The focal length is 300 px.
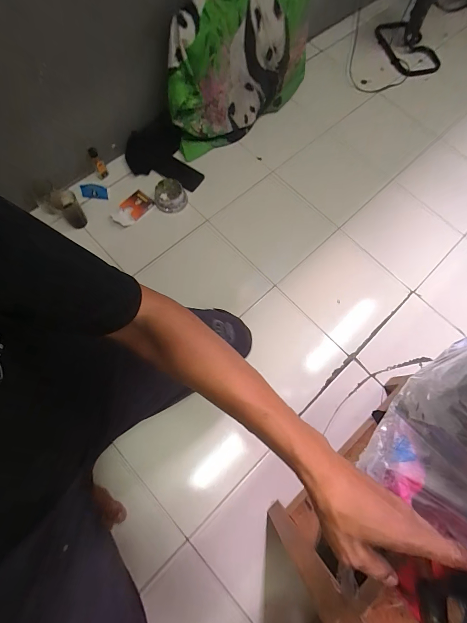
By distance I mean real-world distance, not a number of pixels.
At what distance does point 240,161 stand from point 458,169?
0.77m

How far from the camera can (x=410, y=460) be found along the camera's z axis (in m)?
0.37

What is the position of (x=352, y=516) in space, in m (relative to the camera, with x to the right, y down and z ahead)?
(0.103, 0.176, 0.258)

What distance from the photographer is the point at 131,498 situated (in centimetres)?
70.0

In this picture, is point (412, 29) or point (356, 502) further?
point (412, 29)

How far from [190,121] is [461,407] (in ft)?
3.28

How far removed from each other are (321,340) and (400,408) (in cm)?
39.4

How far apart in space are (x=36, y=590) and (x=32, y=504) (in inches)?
4.19

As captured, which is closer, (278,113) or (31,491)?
(31,491)

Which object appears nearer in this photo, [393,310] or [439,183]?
[393,310]

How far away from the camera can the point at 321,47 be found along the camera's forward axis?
1231 millimetres

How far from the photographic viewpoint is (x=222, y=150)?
3.309ft

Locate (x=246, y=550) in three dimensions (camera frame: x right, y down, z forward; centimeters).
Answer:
(3.0, 54.6, 68.3)

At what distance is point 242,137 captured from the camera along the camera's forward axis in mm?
1013

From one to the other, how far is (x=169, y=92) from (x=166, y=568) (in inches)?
47.53

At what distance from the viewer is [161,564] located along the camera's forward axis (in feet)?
2.17

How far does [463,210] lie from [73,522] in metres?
1.51

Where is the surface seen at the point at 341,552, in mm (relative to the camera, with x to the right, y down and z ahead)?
(93, 208, 258)

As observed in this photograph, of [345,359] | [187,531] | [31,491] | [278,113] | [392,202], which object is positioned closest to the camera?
[31,491]

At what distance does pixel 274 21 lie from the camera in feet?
2.77

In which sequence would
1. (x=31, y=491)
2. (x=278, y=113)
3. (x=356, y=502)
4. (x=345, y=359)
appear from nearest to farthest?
(x=356, y=502), (x=31, y=491), (x=345, y=359), (x=278, y=113)

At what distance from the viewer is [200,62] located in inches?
32.40

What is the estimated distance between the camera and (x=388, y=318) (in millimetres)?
875
